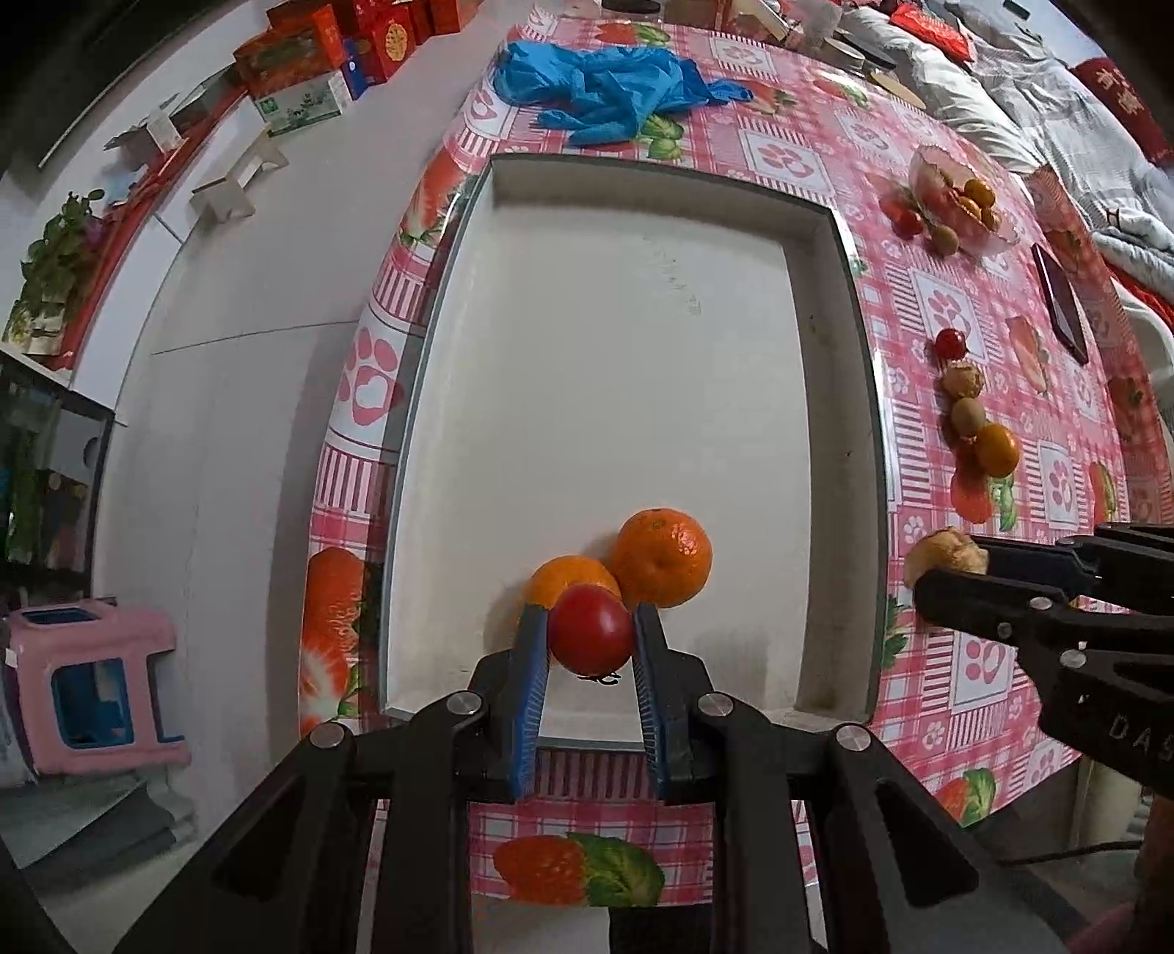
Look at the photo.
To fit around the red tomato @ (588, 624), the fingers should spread 24 millimetres.
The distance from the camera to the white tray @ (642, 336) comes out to 218 millimetres.
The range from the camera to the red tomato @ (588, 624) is 112 millimetres.
